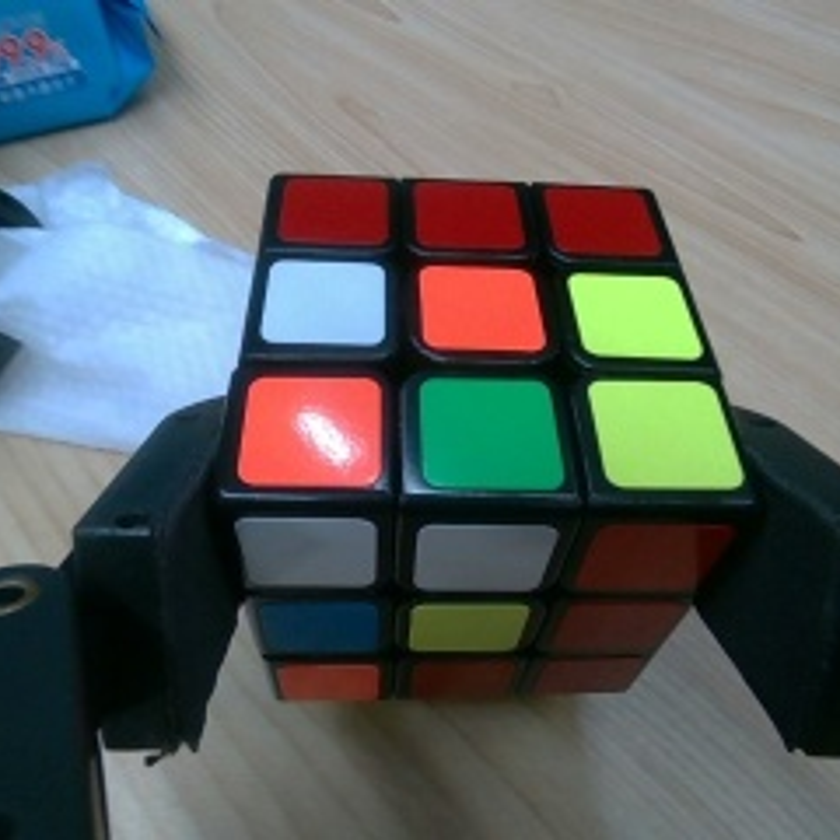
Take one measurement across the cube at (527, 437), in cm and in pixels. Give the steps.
Actual size: about 4.8 cm
Endpoints: (225, 437), (733, 437)
Size in pixels = 733 - 225 = 508 px
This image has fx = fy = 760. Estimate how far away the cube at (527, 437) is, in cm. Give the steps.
Distance from the camera = focal length * actual size / size in pixels = 760 * 4.8 / 508 = 7.2 cm
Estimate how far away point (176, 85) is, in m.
0.27
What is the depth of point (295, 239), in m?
0.09
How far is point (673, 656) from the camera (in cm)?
13.9
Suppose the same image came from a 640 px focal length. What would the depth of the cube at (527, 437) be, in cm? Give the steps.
Distance from the camera = focal length * actual size / size in pixels = 640 * 4.8 / 508 = 6.0 cm
